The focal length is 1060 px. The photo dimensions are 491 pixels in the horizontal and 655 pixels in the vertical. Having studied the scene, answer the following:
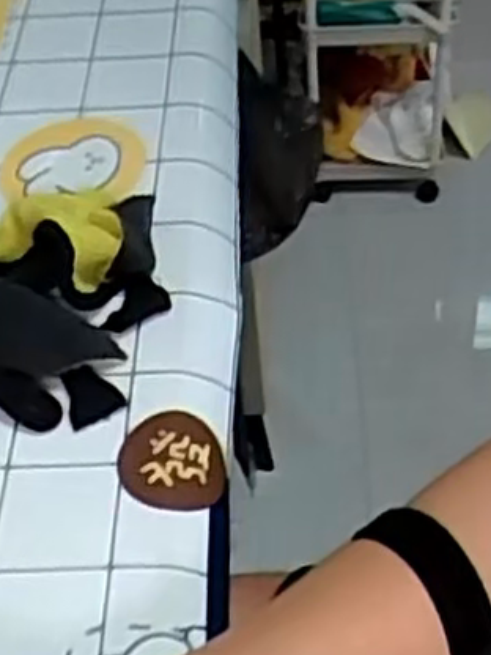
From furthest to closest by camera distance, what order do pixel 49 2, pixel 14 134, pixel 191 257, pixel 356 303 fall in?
pixel 356 303
pixel 49 2
pixel 14 134
pixel 191 257

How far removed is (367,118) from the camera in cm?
162.2

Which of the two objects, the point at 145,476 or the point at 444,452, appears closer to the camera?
the point at 145,476

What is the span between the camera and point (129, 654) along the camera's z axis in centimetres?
39.7

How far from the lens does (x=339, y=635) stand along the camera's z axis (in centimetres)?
35.5

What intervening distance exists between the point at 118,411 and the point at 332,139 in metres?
1.227

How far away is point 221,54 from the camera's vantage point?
66.8cm

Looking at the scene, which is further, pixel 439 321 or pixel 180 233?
pixel 439 321

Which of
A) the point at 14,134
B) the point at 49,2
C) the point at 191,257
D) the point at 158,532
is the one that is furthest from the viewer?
the point at 49,2

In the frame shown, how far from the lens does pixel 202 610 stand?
0.413 metres

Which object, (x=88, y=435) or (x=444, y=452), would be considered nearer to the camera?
(x=88, y=435)

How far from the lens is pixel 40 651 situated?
40.3cm

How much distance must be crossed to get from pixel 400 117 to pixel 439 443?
566 millimetres

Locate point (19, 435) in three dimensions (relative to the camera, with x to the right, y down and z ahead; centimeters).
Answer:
(-9.8, 4.7, 46.6)

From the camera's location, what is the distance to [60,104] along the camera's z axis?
627mm

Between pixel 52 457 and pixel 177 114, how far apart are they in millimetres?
239

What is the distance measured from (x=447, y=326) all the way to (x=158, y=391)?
1.382 meters

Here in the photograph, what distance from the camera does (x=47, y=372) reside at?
47.9cm

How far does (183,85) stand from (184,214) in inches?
4.48

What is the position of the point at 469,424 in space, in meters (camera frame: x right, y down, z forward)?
(0.389, 0.168, 1.836)

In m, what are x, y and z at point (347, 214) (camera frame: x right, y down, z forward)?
(0.163, -0.180, 1.698)

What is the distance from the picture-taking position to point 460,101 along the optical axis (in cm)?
181.0

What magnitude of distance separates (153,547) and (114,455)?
0.159ft
